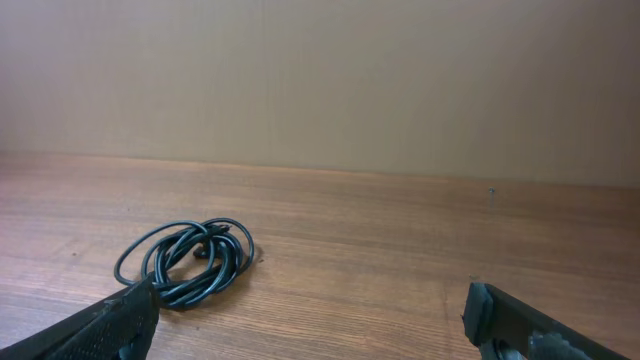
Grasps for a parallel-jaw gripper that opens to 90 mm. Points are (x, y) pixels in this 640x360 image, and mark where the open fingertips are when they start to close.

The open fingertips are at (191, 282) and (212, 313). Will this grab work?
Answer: Yes

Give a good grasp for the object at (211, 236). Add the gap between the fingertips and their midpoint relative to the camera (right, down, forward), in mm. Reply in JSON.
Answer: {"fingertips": [[198, 271], [240, 286]], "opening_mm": 59, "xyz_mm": [-109, 111, 361]}

